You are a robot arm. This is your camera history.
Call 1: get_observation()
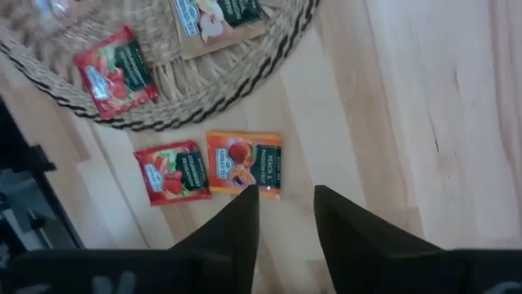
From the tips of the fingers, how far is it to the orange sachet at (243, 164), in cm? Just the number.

15.4

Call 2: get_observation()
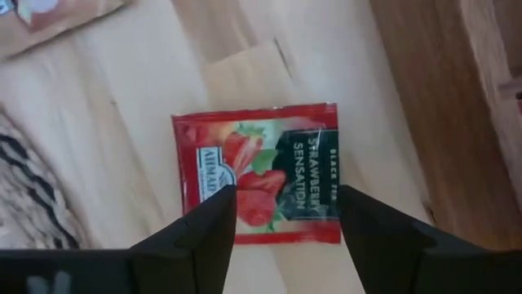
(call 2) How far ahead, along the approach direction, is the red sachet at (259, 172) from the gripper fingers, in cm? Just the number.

1.0

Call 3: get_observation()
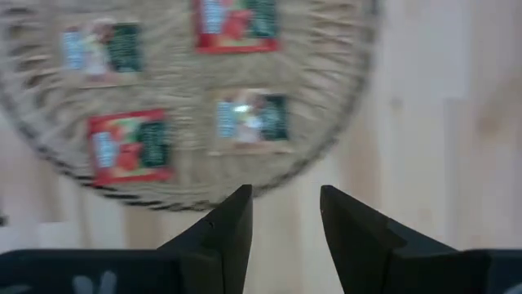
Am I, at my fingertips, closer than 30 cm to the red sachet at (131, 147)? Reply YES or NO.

YES.

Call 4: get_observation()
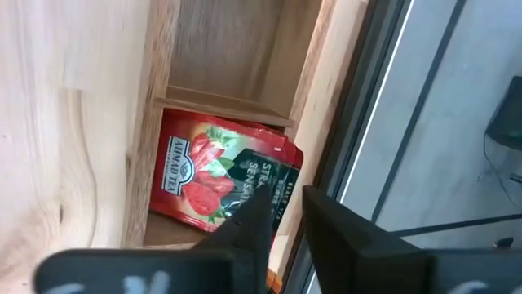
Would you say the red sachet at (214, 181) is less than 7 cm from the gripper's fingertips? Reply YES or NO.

YES.

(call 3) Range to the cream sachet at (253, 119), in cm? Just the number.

24.6

